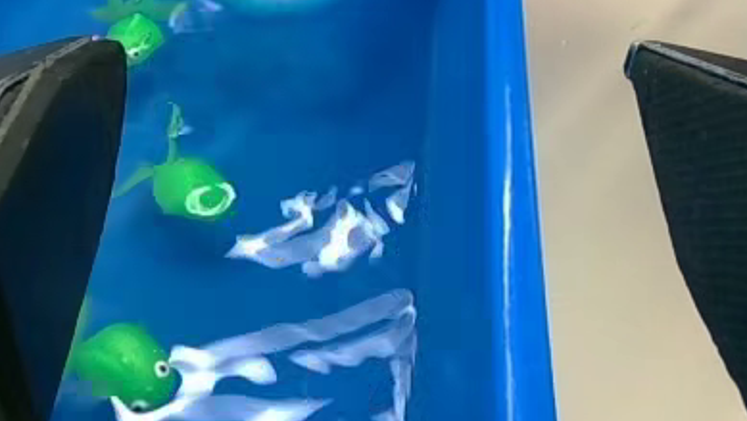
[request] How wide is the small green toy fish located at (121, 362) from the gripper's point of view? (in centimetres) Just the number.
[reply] 1.7
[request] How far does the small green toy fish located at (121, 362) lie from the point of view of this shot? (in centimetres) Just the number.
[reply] 17.0
